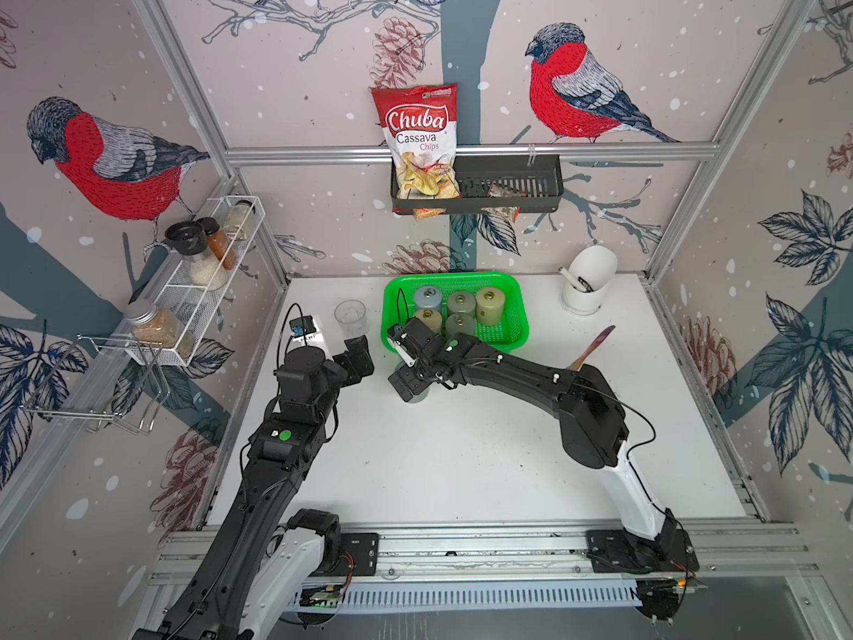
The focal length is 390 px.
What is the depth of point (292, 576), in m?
0.55
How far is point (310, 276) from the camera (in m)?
1.26
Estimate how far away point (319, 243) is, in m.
1.18
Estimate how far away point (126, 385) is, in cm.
68.6
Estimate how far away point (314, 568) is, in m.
0.62
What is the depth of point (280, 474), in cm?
48.9
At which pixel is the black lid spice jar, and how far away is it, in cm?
(189, 239), 68.7 cm
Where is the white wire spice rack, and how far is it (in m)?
(168, 328), 0.623 m
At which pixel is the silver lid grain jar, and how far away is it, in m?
(160, 328), 0.611 m
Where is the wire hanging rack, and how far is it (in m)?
(146, 343), 0.608 m
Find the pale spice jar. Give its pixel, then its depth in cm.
(236, 215), 87.5 cm
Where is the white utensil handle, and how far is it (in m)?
(576, 283), 1.061 m
